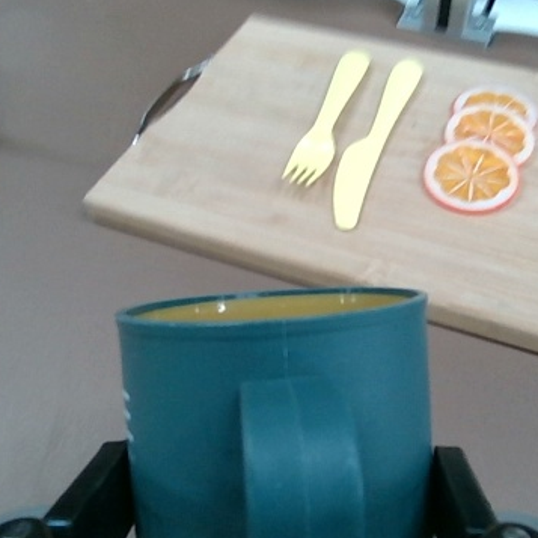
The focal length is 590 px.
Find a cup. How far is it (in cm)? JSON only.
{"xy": [279, 425], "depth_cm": 10.4}
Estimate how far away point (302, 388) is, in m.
0.111
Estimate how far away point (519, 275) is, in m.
0.312
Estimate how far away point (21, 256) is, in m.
0.349
